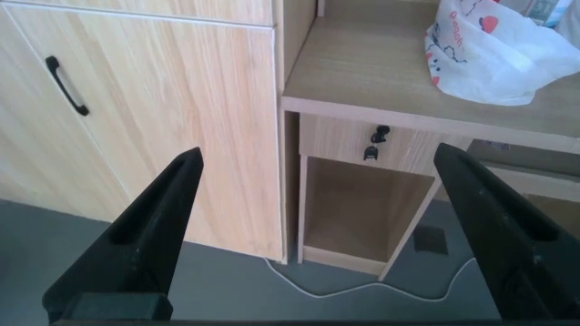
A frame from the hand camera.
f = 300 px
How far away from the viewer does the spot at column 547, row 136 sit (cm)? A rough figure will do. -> 44 centimetres
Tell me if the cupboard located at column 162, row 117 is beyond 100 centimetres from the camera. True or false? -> false
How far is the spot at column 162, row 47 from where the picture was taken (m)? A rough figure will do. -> 0.47 metres
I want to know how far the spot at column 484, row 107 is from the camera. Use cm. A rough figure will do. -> 47 centimetres
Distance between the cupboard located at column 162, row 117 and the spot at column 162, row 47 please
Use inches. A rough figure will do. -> 6 inches
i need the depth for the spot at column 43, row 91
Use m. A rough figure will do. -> 0.60 metres
